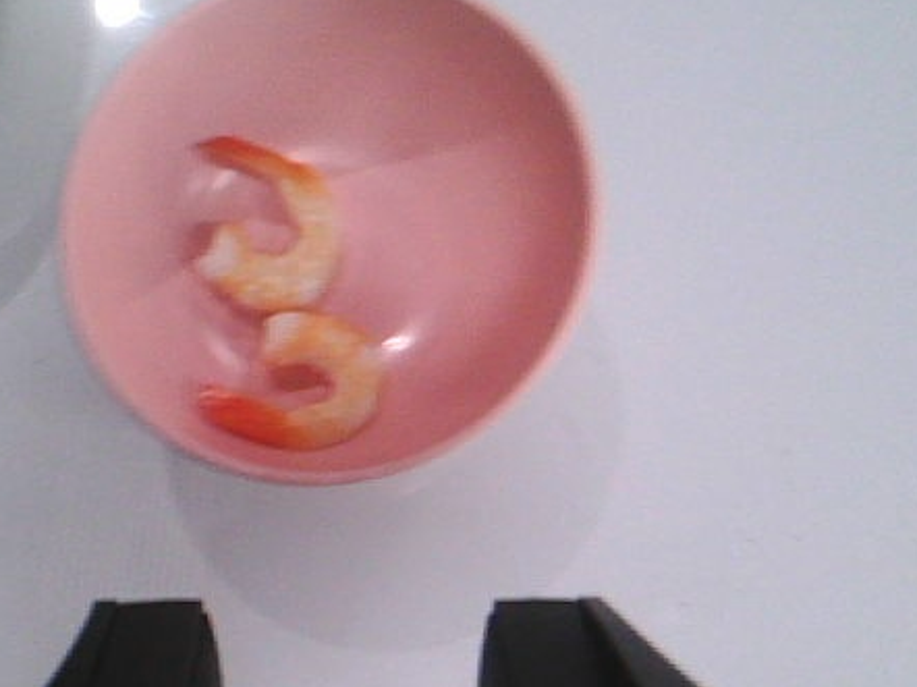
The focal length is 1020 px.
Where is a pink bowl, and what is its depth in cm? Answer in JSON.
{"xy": [376, 73], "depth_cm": 29.2}
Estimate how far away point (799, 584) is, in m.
0.30
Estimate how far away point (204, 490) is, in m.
0.31
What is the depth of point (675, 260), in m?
0.32
